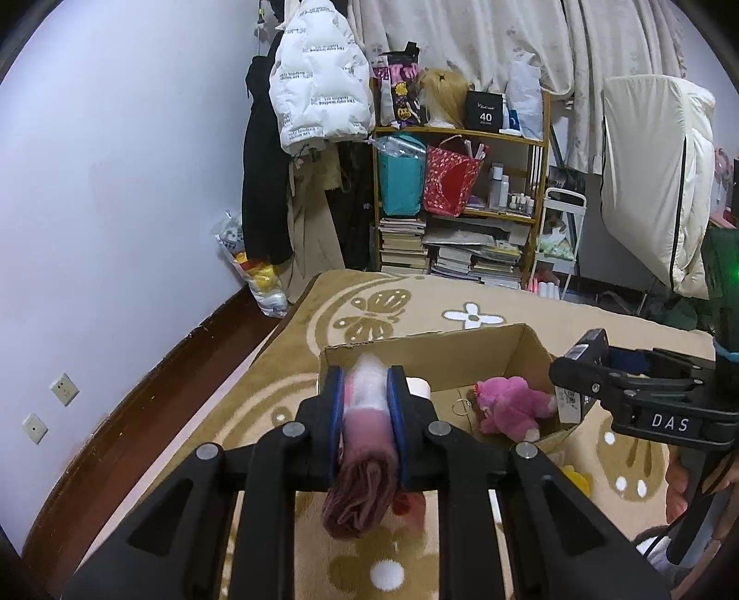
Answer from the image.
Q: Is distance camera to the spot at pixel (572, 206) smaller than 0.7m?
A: No.
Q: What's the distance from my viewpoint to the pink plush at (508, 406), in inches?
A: 9.9
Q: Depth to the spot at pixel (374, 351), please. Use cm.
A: 29.7
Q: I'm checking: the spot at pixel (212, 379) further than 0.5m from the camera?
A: Yes.
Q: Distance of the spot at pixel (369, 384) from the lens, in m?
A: 0.112
